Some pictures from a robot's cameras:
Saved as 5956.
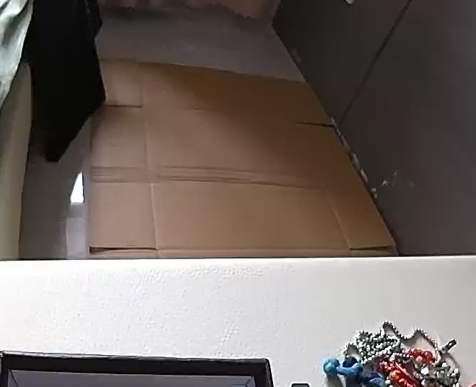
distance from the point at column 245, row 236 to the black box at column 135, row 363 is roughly 0.73 meters
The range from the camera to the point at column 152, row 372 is 0.15 meters.
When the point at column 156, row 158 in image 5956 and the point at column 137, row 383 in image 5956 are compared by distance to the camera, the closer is the point at column 137, row 383 in image 5956.
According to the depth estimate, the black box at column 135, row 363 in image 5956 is 0.15 meters from the camera.
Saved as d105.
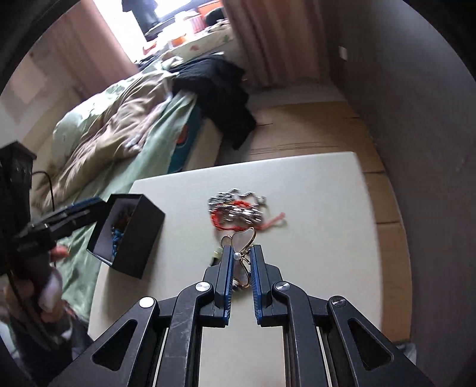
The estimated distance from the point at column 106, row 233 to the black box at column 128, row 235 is 0.10 meters.
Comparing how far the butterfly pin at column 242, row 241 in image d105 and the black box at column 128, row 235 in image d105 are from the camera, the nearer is the butterfly pin.
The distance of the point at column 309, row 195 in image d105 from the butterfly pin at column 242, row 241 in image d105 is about 0.11 meters.
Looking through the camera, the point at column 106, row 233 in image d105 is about 0.26 meters away.
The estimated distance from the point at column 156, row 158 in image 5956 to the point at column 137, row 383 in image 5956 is 0.84 meters.
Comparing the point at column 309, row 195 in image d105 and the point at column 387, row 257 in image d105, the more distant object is the point at column 387, row 257 in image d105.
